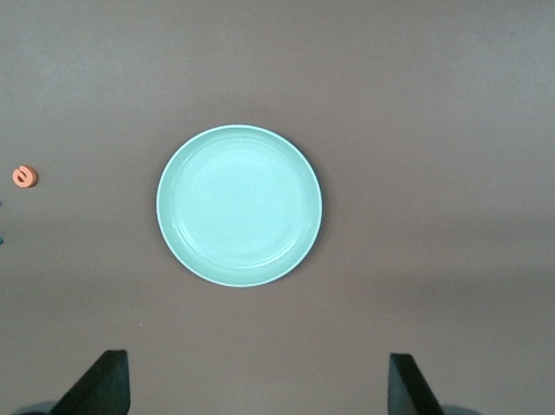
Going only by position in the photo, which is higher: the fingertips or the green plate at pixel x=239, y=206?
The green plate at pixel x=239, y=206.
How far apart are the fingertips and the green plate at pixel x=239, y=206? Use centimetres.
Approx. 39.5 centimetres.
